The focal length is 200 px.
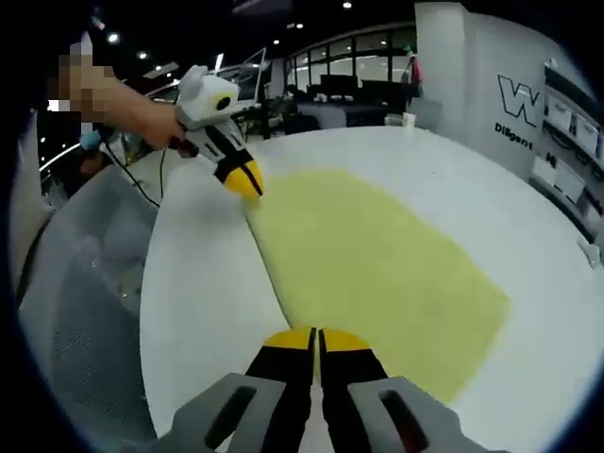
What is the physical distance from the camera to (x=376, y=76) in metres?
2.879

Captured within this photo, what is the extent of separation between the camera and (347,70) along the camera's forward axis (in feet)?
10.908

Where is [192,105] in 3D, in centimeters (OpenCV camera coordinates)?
(-14.7, -16.0, 17.1)

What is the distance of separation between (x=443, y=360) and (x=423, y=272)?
0.099 m

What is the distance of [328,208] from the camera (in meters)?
0.290

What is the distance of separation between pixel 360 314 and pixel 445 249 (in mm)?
146

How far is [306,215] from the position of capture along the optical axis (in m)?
0.278

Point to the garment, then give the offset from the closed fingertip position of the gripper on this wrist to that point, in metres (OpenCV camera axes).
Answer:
(377, 264), offset (0.058, -0.025, 0.078)

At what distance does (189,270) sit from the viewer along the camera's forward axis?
0.209 m

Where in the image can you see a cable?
(139, 186)

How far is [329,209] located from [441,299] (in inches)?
7.44

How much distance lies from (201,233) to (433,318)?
30.9cm

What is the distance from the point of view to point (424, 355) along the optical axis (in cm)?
12.7

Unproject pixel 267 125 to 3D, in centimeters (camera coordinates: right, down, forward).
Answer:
(-22.1, -53.4, 83.7)

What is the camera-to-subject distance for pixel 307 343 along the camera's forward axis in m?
0.087

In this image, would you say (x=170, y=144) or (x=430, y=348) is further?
(x=170, y=144)

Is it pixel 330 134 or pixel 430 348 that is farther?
pixel 330 134

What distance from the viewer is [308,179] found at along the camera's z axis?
0.361 meters

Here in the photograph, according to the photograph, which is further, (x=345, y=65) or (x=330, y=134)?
(x=345, y=65)
